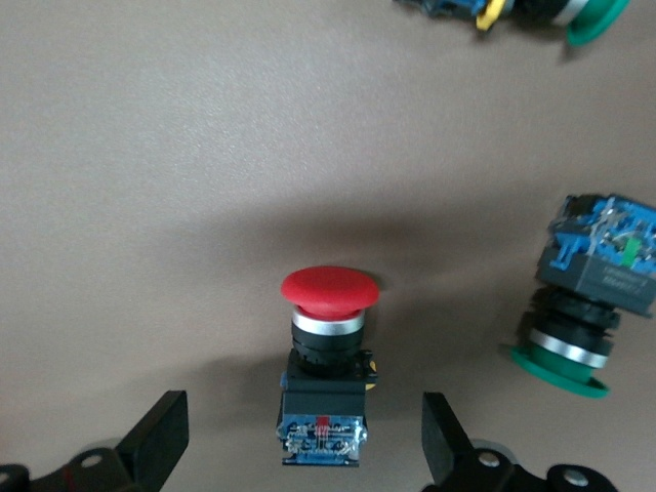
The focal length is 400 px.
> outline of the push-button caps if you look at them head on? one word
Round
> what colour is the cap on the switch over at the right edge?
The cap on that switch is green.
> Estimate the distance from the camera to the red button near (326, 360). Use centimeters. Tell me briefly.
Roughly 15.4cm from the viewpoint.
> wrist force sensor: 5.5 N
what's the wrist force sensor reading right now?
The wrist force sensor reads 5.5 N.
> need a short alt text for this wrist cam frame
Push-button switches near an open gripper
